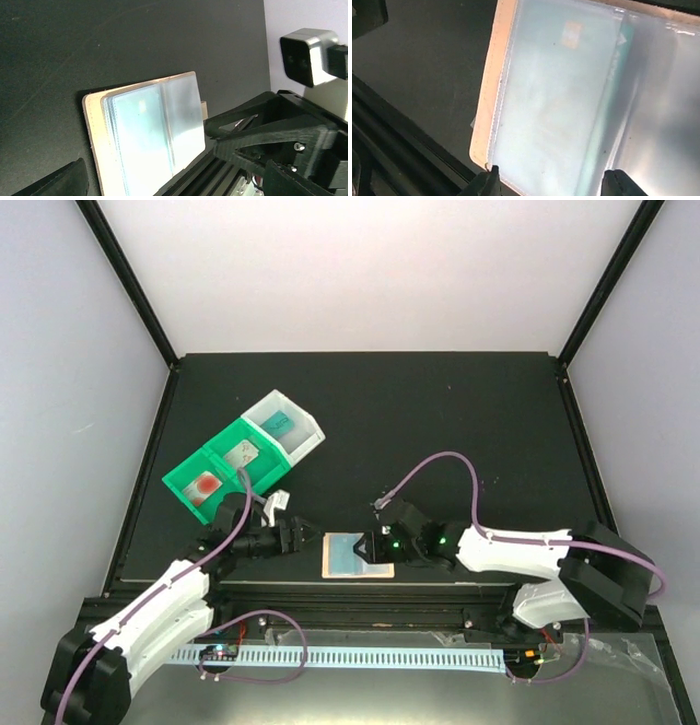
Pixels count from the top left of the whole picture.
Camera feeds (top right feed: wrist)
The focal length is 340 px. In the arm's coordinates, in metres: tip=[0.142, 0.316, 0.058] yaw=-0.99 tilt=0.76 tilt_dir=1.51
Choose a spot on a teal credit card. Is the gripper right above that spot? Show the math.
Teal credit card: at (557, 96)
Where the gripper would land: (618, 155)
Gap right in the picture ≈ -0.029 m
Gap up in the picture ≈ 0.021 m
Picture right, in the arm's axes = (cos(yaw), sin(yaw)) = (cos(-0.99), sin(-0.99)) = (0.549, -0.836)
Picture up, in the arm's axes = (-sin(yaw), cos(yaw)) = (0.836, 0.549)
Move = gap right * picture right + gap up * picture up = -0.029 * (0.549, -0.836) + 0.021 * (0.836, 0.549) = (0.002, 0.036) m
Goal = tip + move = (0.142, 0.316) + (0.002, 0.036) = (0.144, 0.352) m
Distance to move = sqrt(0.002^2 + 0.036^2) = 0.036 m
Lined up (within 0.02 m)? 0.036 >= 0.02, so no
